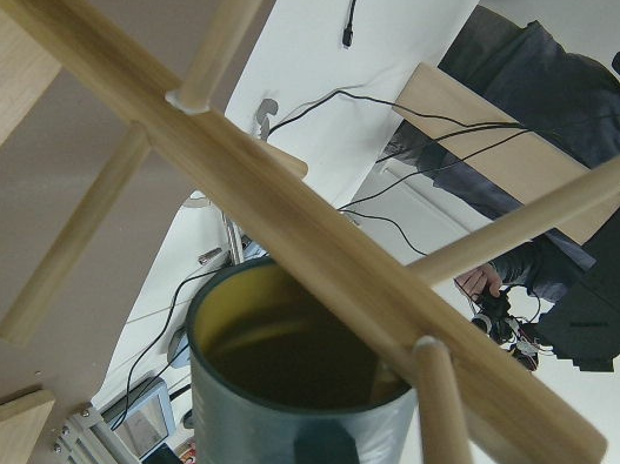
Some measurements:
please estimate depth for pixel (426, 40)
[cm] 92.2 cm
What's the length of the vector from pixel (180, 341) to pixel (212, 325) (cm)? 74.4 cm
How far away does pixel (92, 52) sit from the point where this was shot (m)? 0.190 m
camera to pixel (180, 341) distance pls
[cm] 90.1 cm
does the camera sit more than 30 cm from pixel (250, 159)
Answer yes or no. no
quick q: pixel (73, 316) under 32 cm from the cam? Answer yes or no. no
